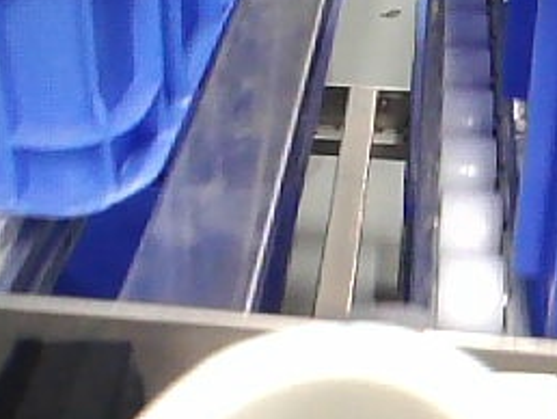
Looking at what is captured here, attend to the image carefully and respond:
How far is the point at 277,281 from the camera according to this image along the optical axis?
0.353 metres

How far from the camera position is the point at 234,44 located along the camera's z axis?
425 mm

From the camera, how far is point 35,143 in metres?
0.329

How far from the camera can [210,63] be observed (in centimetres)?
41.2

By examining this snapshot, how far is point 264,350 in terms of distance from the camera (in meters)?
0.096

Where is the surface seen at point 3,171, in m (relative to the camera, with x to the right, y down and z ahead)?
(-0.085, -0.012, 0.342)

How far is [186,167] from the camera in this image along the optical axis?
0.366m

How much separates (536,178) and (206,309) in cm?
10.2

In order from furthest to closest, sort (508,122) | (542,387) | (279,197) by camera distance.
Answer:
(508,122) > (279,197) > (542,387)

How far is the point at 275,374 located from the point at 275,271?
9.99 inches

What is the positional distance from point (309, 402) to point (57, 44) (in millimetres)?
243

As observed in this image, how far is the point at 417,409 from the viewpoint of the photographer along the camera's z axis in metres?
0.096

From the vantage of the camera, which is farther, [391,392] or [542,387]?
[542,387]

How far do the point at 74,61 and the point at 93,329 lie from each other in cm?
7.9

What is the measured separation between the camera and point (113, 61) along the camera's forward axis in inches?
13.29

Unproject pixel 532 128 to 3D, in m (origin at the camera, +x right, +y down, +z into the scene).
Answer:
(0.071, -0.023, 0.294)

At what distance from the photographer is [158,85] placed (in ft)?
1.175

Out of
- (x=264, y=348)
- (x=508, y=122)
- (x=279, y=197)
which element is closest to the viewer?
(x=264, y=348)

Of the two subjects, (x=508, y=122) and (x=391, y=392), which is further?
(x=508, y=122)

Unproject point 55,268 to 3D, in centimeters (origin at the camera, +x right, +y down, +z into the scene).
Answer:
(-7.5, 2.0, 37.4)

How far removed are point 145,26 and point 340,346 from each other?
0.266m

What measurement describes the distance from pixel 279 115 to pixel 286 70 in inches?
1.20
